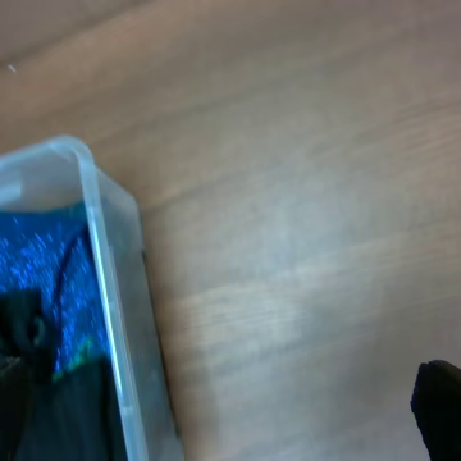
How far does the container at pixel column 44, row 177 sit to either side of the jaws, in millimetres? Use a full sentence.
Seen from the wrist camera, the container at pixel column 44, row 177 is offset from the fingertips by 178 millimetres left.
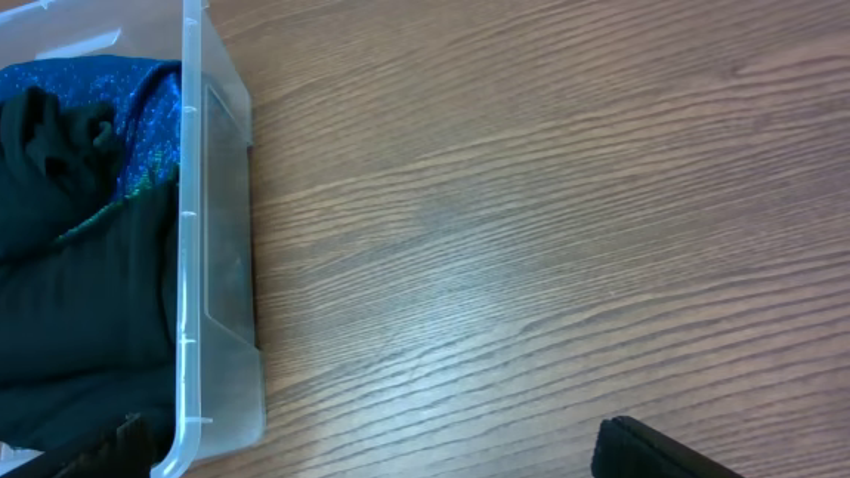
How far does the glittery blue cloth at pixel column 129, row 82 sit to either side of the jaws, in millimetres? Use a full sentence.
Seen from the wrist camera, the glittery blue cloth at pixel column 129, row 82 is offset from the fingertips by 191 millimetres left.
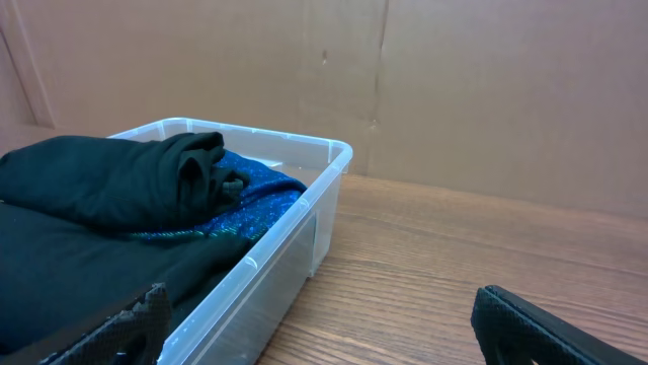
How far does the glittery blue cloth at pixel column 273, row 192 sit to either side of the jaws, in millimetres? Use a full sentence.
Seen from the wrist camera, the glittery blue cloth at pixel column 273, row 192 is offset from the fingertips by 47 millimetres left.
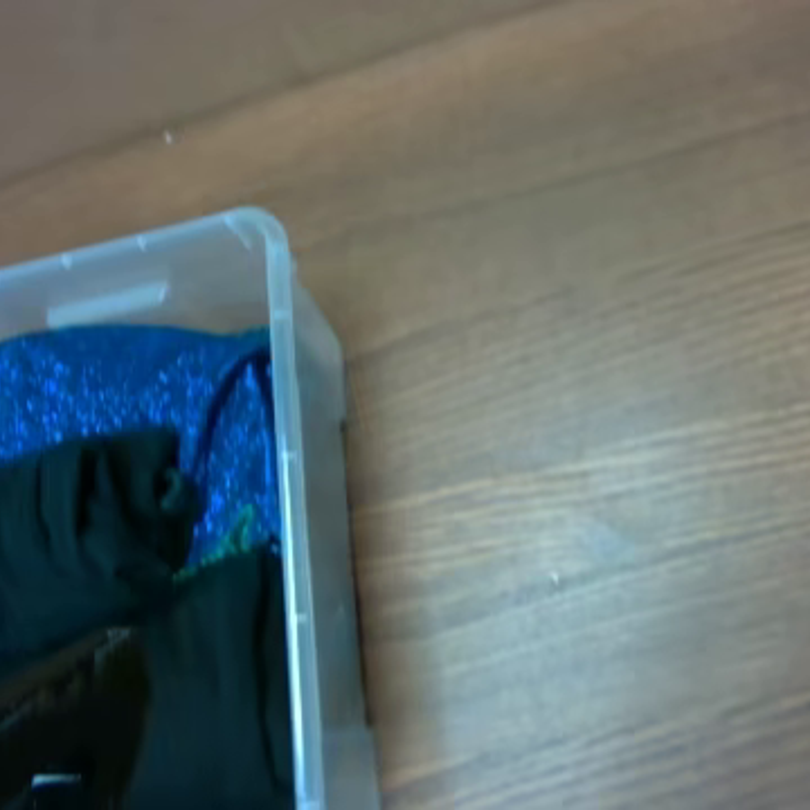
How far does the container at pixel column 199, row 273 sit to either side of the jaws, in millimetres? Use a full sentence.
Seen from the wrist camera, the container at pixel column 199, row 273 is offset from the fingertips by 183 millimetres left.
